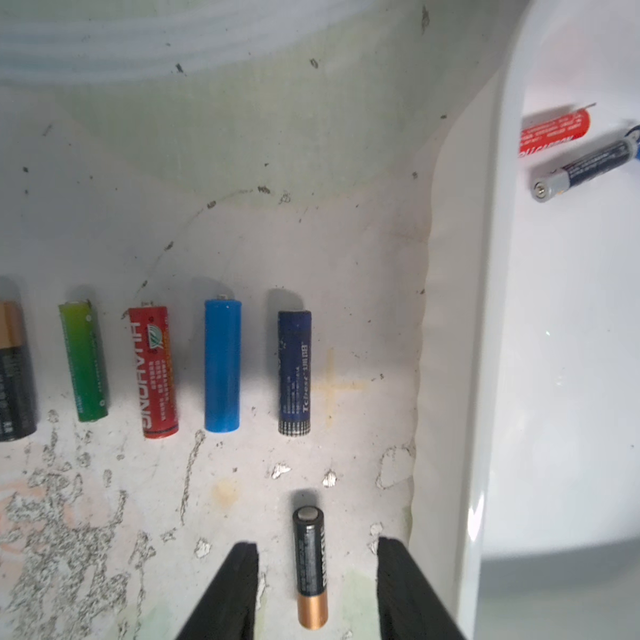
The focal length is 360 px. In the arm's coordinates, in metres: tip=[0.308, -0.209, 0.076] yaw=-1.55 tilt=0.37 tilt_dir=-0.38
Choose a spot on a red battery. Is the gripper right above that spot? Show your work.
Red battery: at (148, 318)
Where the gripper would land: (296, 440)
Gap right in the picture ≈ -0.055 m
Gap up in the picture ≈ 0.051 m
Picture right, in the arm's axes = (cos(yaw), sin(yaw)) = (cos(-1.55), sin(-1.55)) = (0.021, -1.000)
Picture up, in the arm's axes = (-sin(yaw), cos(yaw)) = (1.000, 0.021)
Move = gap right × picture right + gap up × picture up = -0.055 × (0.021, -1.000) + 0.051 × (1.000, 0.021) = (0.050, 0.056) m
New position = tip + move = (0.308, -0.209) + (0.050, 0.056) = (0.358, -0.153) m
Distance to move = √(0.050² + 0.056²) = 0.075 m
Lined up (within 0.02 m)? 0.075 ≥ 0.02, so no
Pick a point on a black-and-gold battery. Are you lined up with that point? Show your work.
Black-and-gold battery: at (308, 518)
Where the gripper would land: (296, 440)
Gap right in the picture ≈ 0.004 m
Gap up in the picture ≈ -0.029 m
Picture right, in the arm's axes = (cos(yaw), sin(yaw)) = (cos(-1.55), sin(-1.55)) = (0.021, -1.000)
Picture up, in the arm's axes = (-sin(yaw), cos(yaw)) = (1.000, 0.021)
Move = gap right × picture right + gap up × picture up = 0.004 × (0.021, -1.000) + (-0.029) × (1.000, 0.021) = (-0.029, -0.005) m
New position = tip + move = (0.308, -0.209) + (-0.029, -0.005) = (0.279, -0.214) m
Distance to move = √((-0.029)² + (-0.005)²) = 0.029 m
Lined up (within 0.02 m)? 0.029 ≥ 0.02, so no
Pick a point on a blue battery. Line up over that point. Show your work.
Blue battery: at (223, 312)
Where the gripper would land: (296, 440)
Gap right in the picture ≈ -0.028 m
Gap up in the picture ≈ 0.054 m
Picture right, in the arm's axes = (cos(yaw), sin(yaw)) = (cos(-1.55), sin(-1.55)) = (0.021, -1.000)
Picture up, in the arm's axes = (-sin(yaw), cos(yaw)) = (1.000, 0.021)
Move = gap right × picture right + gap up × picture up = -0.028 × (0.021, -1.000) + 0.054 × (1.000, 0.021) = (0.053, 0.029) m
New position = tip + move = (0.308, -0.209) + (0.053, 0.029) = (0.361, -0.180) m
Distance to move = √(0.053² + 0.029²) = 0.060 m
Lined up to begin with (within 0.02 m)? 0.060 ≥ 0.02, so no
